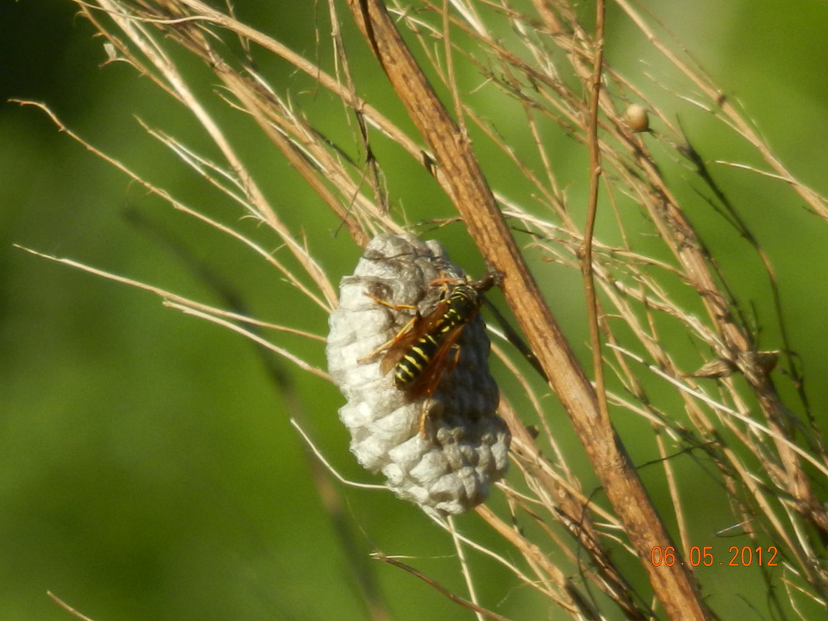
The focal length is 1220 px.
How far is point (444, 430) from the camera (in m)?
0.148
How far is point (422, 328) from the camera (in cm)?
15.0
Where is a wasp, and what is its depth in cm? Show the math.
Pixel: (430, 340)
Edge pixels: (399, 388), (488, 276)
Size in pixels = sqrt((488 - 399)**2 + (388 - 276)**2) = 143 px
Real size ~ 1.7 cm
Depth = focal length * real size / size in pixels = 1220 * 1.7 / 143 = 14.5 cm
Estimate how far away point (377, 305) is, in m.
0.148
